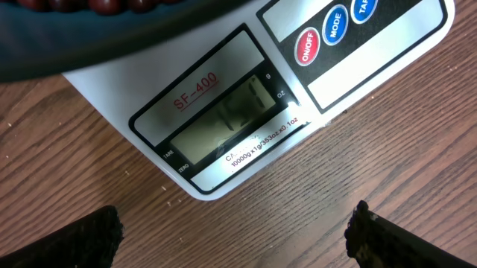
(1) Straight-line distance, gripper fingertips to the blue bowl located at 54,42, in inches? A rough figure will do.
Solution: I estimate 4 inches.
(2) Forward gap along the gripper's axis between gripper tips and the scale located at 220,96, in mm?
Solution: About 35 millimeters.
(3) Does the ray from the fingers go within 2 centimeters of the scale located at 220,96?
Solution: No.
